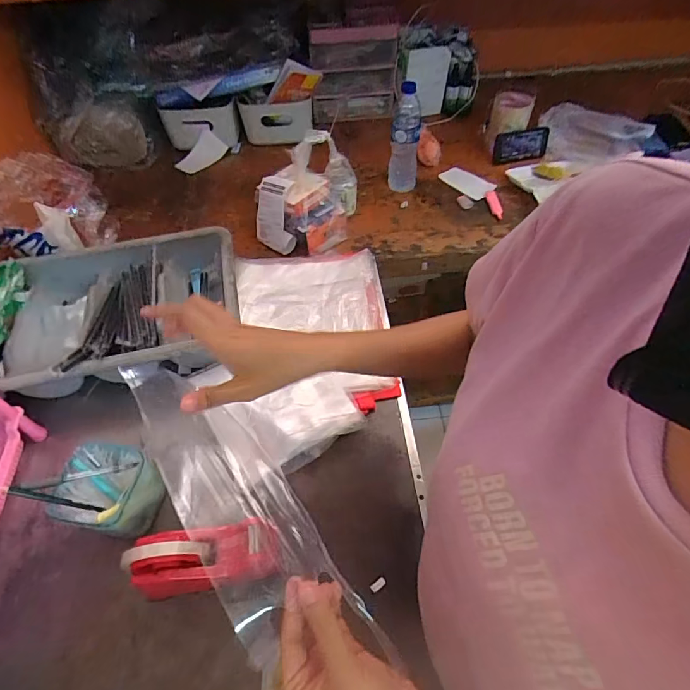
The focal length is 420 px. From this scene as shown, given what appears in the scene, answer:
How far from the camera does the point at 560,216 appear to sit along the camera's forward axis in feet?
0.806

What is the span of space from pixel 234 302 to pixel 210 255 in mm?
231

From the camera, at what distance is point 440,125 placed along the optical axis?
1.147 meters

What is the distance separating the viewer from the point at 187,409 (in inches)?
12.91

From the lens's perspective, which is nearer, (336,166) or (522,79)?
(336,166)

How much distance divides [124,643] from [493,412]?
508mm

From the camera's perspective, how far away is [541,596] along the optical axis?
22.3cm

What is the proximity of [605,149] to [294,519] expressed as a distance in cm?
125.5

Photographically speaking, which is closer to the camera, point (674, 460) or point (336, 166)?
point (674, 460)

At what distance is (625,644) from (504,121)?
3.806 feet

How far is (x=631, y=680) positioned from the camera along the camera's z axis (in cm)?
18.2

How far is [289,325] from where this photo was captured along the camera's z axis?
75.5cm

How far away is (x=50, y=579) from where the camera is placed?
1.788ft

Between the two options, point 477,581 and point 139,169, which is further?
point 139,169

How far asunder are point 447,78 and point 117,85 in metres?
0.915

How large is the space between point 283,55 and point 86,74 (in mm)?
515

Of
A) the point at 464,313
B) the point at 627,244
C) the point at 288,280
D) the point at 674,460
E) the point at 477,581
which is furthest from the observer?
the point at 288,280

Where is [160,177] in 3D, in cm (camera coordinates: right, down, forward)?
(-49.2, -44.6, 111.2)

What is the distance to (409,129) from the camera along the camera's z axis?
2.998 feet

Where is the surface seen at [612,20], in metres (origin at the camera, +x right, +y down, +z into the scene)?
(0.753, -0.913, 1.177)

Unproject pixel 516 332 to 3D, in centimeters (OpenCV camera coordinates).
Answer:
(11.2, -0.8, 27.4)

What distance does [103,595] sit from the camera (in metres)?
0.523

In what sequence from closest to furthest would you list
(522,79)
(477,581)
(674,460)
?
(674,460) < (477,581) < (522,79)
